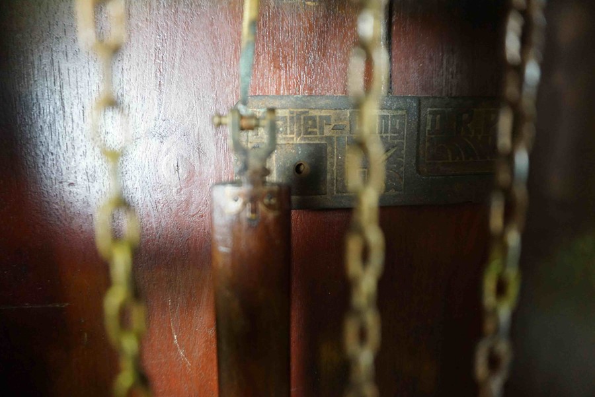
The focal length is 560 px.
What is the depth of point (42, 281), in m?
0.294
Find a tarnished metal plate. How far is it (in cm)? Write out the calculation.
Pixel: (407, 137)
Edge pixels: (248, 143), (494, 151)
Size in pixels = sqrt((494 - 248)**2 + (151 - 143)**2) = 246 px
Physical size ~ 13.5 cm
Depth = focal length * physical size / size in pixels = 560 * 13.5 / 246 = 30.7 cm
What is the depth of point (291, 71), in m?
0.297
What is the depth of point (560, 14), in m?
0.316
